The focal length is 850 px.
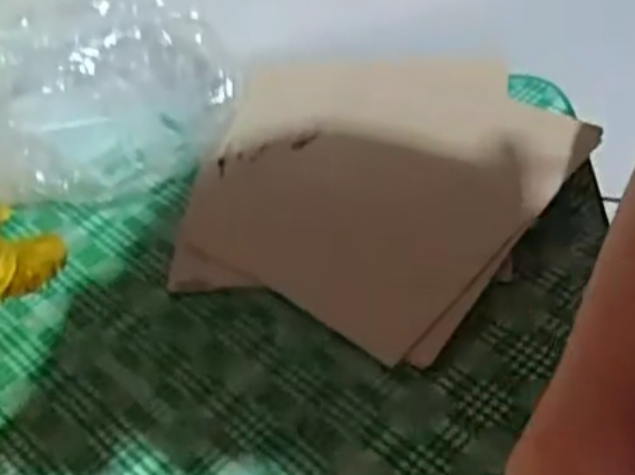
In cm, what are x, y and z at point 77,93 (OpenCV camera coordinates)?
(-15.5, -9.4, 58.6)

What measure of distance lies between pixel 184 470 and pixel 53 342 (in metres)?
0.12

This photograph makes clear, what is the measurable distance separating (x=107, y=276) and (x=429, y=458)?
220 millimetres

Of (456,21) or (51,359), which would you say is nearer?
(51,359)

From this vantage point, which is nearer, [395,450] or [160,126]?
[395,450]

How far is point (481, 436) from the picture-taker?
0.39 meters

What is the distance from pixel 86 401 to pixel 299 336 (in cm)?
11.2

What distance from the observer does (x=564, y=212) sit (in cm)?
47.9

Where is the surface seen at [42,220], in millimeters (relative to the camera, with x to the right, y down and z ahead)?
(-165, -10, 542)

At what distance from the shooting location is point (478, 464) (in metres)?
0.38

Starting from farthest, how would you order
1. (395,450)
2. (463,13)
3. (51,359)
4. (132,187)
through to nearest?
1. (463,13)
2. (132,187)
3. (51,359)
4. (395,450)

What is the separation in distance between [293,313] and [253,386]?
0.153ft

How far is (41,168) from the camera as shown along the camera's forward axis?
52.6cm

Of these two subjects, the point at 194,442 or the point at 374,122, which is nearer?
the point at 194,442

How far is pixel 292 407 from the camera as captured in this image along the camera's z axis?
419 mm

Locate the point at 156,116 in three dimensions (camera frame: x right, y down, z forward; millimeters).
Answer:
(-104, -78, 577)

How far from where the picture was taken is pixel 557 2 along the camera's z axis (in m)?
0.60

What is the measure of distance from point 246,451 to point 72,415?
0.312 feet

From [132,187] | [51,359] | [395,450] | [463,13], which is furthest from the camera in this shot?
[463,13]

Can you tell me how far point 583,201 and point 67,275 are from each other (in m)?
0.30

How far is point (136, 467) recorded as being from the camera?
41.3 centimetres

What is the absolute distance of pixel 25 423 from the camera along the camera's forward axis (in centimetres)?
44.2

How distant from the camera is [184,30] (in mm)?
574
